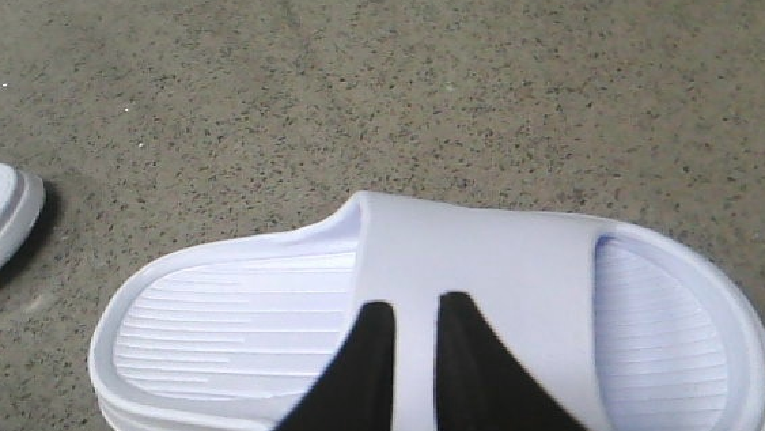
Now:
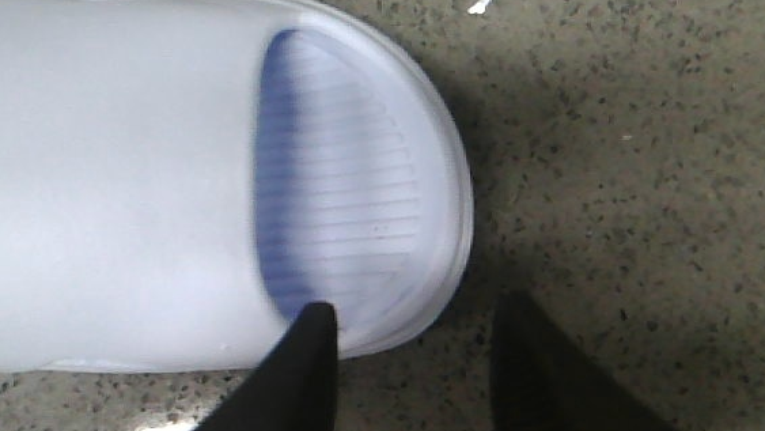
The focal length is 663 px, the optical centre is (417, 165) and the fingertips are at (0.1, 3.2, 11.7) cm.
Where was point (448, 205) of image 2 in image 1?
[754, 372]
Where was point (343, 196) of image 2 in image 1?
[656, 364]
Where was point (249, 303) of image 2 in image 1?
[593, 412]
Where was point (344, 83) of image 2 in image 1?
[651, 277]
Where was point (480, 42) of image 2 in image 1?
[763, 261]
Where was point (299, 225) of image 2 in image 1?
[618, 387]
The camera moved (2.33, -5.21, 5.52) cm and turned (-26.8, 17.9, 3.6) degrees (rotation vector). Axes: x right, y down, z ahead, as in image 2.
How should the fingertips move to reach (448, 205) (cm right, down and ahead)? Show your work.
Same point in image 1: (754, 372)
Lens distortion: small
Without the rotation = (754, 372) rotated by (26.8, -17.9, -3.6) degrees = (516, 35)
Disparity in y = 35 - 205 = -170 px
Pixels from centre = 35 - 165 = -130 px
Depth = (focal length · move down - pixels from centre · move ahead) / disparity = (663 · (-5.21) - (-130) · 5.52) / (-170) = (-3454.23 - (-717.6)) / (-170) = -2736.63 / (-170) = 16.1 cm
Right of the camera = (x - centre x) · depth / focal length = (448 - 417) · 16.1 / 663 = 0.8 cm
Down from the camera = (y - centre y) · depth / focal length = (205 - 165) · 16.1 / 663 = 1.0 cm
Offset = (right, down, depth) - fingertips = (0.8, 1.0, 16.1) - (0.1, 3.2, 11.7) = (0.7, -2.2, 4.4) cm
Between the fingers? no
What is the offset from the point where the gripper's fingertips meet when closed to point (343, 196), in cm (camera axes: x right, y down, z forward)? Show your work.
Same point in image 1: (656, 364)
Lens distortion: small
Without the rotation = (656, 364) rotated by (26.8, -17.9, -3.6) degrees = (435, 35)
Disparity in y = 35 - 196 = -161 px
Pixels from centre = 35 - 165 = -130 px
Depth = (focal length · move down - pixels from centre · move ahead) / disparity = (663 · (-5.21) - (-130) · 5.52) / (-161) = (-3454.23 - (-717.6)) / (-161) = -2736.63 / (-161) = 17.0 cm
Right of the camera = (x - centre x) · depth / focal length = (343 - 417) · 17.0 / 663 = -1.9 cm
Down from the camera = (y - centre y) · depth / focal length = (196 - 165) · 17.0 / 663 = 0.8 cm
Offset = (right, down, depth) - fingertips = (-1.9, 0.8, 17.0) - (0.1, 3.2, 11.7) = (-2.0, -2.4, 5.3) cm
Between the fingers? no
